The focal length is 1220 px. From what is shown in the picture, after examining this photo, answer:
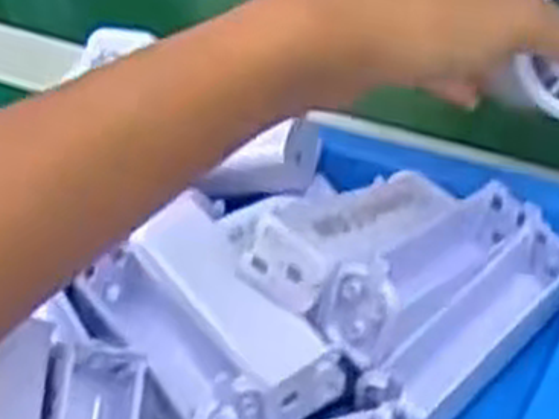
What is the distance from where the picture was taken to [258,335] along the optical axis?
432 millimetres

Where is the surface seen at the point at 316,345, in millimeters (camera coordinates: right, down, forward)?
(13, 47, 427)

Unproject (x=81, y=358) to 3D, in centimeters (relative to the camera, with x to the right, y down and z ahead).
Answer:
(-6.4, 4.8, 40.4)

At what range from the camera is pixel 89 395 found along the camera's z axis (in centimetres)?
40.4

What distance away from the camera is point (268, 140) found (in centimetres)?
49.3

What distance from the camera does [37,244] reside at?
1.147ft

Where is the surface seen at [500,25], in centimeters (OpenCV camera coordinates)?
(7.7, -6.4, 41.7)

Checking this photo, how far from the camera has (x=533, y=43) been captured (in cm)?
43.8

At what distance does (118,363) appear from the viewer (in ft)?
1.352

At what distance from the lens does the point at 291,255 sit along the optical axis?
42.9cm

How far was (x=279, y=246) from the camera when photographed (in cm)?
43.3

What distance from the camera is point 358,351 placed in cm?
43.2
